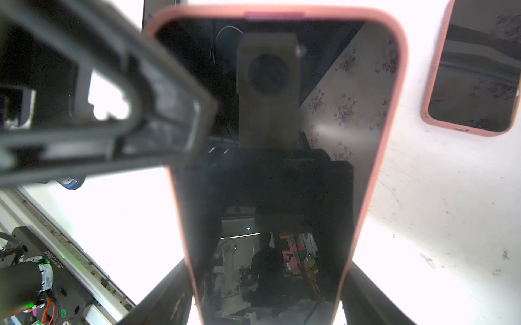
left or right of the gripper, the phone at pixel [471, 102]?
That's right.
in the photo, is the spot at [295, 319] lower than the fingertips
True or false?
True.
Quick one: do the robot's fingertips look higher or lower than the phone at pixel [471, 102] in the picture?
The robot's fingertips are lower in the picture.
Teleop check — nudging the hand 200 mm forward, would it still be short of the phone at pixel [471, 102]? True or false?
false
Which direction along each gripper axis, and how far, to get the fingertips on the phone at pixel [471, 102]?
It's 214 mm to the right, 55 mm up and 134 mm forward.
